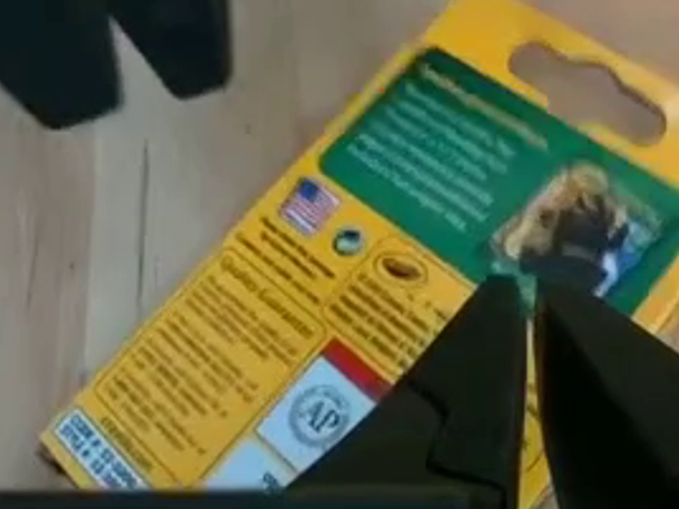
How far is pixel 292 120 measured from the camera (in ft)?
0.554

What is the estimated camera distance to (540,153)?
145 millimetres

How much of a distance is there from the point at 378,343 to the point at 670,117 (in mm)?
65

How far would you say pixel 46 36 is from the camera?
110 millimetres

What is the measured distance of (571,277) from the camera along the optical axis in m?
0.134

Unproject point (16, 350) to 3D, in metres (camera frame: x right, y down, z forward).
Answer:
(-0.059, 0.017, 0.166)

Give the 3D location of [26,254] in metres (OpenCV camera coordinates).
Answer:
(-0.061, 0.000, 0.175)

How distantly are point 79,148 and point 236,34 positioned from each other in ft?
0.133

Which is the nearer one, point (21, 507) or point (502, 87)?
point (21, 507)

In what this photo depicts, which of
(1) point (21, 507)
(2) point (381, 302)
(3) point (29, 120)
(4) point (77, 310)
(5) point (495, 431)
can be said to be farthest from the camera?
(3) point (29, 120)

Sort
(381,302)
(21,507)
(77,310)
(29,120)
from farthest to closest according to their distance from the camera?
(29,120) → (77,310) → (381,302) → (21,507)

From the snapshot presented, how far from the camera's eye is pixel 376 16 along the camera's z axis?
0.568ft

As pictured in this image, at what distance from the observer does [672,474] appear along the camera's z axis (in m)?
0.059

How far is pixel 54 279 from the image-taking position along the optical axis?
0.560 ft

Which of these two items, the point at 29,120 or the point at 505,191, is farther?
the point at 29,120

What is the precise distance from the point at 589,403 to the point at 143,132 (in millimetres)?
125

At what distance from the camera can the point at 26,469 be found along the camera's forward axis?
15.6 cm

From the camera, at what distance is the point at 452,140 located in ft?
0.495

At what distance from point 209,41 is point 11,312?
69 millimetres

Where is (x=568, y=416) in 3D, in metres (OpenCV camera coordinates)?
(0.025, 0.017, 0.088)
